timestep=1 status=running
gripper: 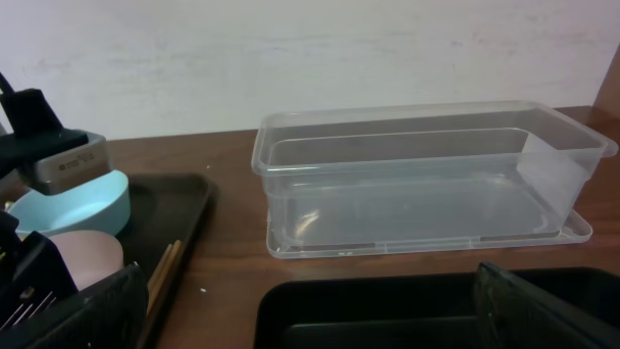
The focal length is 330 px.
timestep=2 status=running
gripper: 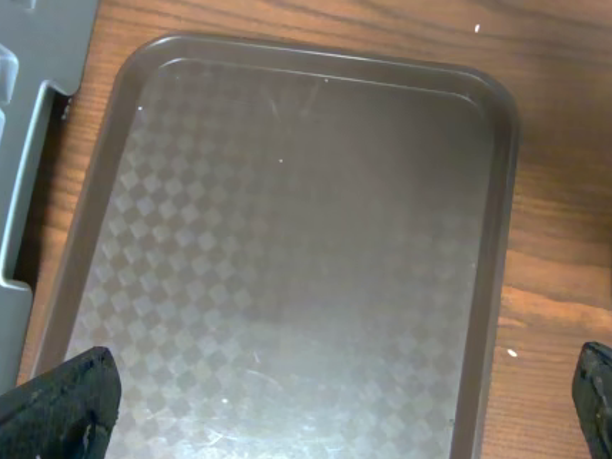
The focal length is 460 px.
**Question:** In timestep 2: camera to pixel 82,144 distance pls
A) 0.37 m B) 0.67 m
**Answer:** A) 0.37 m

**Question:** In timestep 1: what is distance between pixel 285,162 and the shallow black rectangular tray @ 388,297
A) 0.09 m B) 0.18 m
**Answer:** B) 0.18 m

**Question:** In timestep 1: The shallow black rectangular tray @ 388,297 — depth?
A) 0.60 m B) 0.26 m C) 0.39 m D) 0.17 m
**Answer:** B) 0.26 m

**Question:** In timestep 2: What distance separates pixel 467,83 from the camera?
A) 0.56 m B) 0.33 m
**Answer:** B) 0.33 m

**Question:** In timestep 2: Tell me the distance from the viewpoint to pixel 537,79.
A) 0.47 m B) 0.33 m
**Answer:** B) 0.33 m

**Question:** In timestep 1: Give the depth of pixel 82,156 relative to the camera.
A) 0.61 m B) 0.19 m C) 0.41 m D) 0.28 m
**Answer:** B) 0.19 m

